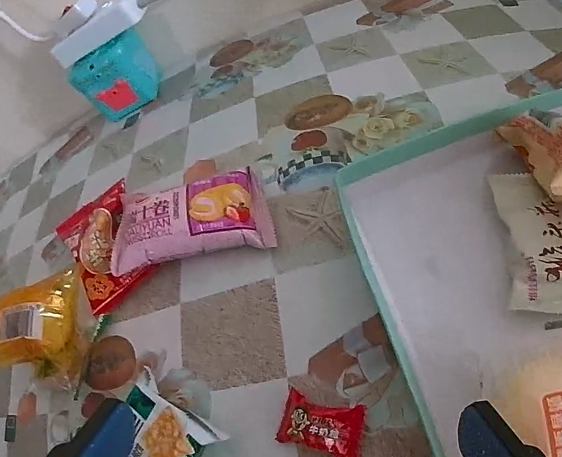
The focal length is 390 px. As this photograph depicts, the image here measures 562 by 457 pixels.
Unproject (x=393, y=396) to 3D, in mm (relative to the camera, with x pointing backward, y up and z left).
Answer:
(-167, -78, -54)

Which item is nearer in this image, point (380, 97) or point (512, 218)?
point (512, 218)

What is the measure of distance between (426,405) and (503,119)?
17.2cm

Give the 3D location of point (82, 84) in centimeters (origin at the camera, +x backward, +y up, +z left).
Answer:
(-36.7, 16.3, 21.3)

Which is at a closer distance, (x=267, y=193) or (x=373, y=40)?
(x=267, y=193)

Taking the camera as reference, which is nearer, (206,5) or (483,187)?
(483,187)

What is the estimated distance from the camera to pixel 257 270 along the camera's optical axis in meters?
0.234

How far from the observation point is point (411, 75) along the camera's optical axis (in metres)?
0.284

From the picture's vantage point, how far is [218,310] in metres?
0.228

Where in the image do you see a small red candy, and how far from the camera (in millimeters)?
(322,424), 161 millimeters

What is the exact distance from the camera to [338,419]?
16.0 centimetres

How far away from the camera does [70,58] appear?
356 mm

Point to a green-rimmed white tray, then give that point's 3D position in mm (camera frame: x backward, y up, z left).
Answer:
[420,347], at (-172, -56, -67)

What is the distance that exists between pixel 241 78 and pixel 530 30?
11.07 inches

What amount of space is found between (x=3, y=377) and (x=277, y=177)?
304 millimetres

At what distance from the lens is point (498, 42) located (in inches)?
10.86

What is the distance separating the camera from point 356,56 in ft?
1.052

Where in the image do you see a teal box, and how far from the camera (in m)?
[118,84], 0.379 m

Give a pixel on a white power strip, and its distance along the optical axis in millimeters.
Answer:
(102, 24), 330 millimeters

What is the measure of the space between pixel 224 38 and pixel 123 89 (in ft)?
0.442

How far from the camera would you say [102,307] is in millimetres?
258

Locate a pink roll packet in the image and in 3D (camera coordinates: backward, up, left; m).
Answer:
(191, 220), at (-0.228, 0.006, 0.053)

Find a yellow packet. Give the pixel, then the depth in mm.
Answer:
[32,326], 206 mm
